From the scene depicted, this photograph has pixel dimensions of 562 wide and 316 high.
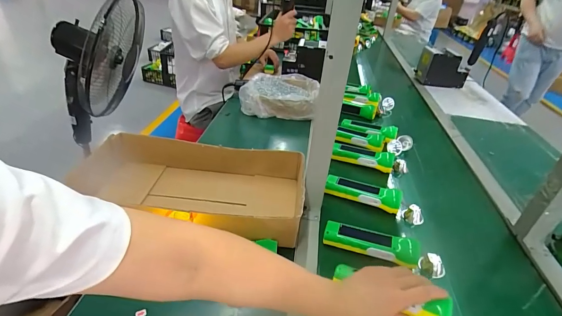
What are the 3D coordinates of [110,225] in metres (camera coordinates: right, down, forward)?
(-0.143, 0.056, 0.261)

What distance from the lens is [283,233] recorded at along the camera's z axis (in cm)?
52.0

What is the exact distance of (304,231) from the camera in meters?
0.60

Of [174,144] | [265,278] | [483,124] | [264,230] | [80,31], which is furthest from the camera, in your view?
[483,124]

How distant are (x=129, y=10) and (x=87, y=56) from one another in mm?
208

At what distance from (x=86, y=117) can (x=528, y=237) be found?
120.6cm

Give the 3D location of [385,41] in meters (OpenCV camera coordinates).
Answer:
(0.734, -0.824, 2.191)

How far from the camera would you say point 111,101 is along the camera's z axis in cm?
105.5

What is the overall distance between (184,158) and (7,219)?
49.2 cm

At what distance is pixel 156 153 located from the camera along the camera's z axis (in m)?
0.70

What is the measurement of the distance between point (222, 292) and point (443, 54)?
4.285 feet

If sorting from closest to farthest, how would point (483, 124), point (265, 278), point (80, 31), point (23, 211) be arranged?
point (23, 211) → point (265, 278) → point (80, 31) → point (483, 124)

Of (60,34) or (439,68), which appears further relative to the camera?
(439,68)

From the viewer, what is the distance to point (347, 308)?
0.39 meters

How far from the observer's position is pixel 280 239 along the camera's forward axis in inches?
20.80

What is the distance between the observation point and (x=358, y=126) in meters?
0.93

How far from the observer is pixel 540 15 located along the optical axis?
1809 mm

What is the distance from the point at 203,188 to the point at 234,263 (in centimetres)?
38.9

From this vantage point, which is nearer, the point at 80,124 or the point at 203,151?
the point at 203,151

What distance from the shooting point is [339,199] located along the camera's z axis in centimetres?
69.3

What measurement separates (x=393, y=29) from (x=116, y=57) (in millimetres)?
2180

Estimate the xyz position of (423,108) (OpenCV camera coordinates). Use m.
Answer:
(0.595, -0.208, 1.299)

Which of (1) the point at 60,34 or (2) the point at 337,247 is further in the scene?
(1) the point at 60,34
